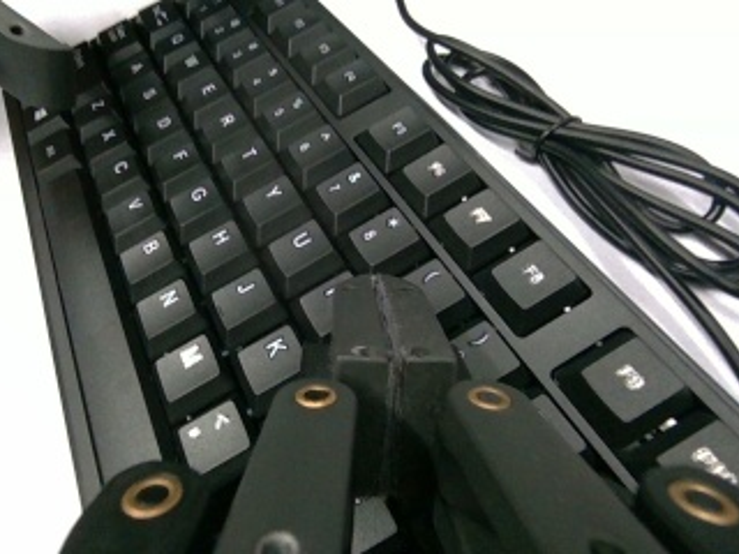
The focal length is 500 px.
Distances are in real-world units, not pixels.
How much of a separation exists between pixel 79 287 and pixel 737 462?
0.156 meters

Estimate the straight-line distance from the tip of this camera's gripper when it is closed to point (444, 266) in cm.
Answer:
2.4

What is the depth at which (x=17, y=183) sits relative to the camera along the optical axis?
0.606 ft

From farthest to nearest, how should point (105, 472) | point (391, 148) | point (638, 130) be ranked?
point (638, 130) > point (391, 148) > point (105, 472)

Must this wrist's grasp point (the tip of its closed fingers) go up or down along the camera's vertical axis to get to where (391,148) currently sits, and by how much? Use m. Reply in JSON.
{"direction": "up", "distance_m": 0.044}

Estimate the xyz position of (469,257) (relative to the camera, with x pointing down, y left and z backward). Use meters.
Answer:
(-0.005, -0.023, -0.120)

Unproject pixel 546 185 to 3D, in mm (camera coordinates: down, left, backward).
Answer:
(-27, -51, -153)

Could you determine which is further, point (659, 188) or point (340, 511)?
point (659, 188)

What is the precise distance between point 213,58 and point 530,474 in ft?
0.584

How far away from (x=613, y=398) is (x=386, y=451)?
0.048m

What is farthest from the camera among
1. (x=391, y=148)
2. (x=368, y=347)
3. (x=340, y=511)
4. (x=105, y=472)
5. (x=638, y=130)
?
(x=638, y=130)

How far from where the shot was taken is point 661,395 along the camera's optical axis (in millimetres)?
98

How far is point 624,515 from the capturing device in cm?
5.1

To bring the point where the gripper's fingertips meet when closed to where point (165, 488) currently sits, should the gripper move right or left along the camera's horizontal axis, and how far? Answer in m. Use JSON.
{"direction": "left", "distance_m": 0.021}

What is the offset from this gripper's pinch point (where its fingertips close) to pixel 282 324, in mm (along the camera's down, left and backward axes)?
(3, 19, -8)

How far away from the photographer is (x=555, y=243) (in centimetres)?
12.1

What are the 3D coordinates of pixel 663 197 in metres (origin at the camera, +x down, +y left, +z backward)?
(-0.022, -0.080, -0.146)

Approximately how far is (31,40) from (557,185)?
152mm

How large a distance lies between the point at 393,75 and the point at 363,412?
121mm

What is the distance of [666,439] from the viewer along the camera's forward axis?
0.097m

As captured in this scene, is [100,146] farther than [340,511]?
Yes

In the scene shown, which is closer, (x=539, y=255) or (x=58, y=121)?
(x=539, y=255)

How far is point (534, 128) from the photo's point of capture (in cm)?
14.9

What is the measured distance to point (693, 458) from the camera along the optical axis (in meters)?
0.092

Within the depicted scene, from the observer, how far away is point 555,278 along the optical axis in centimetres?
11.3

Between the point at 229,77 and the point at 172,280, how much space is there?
8.3 cm

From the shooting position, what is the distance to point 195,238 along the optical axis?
0.448ft
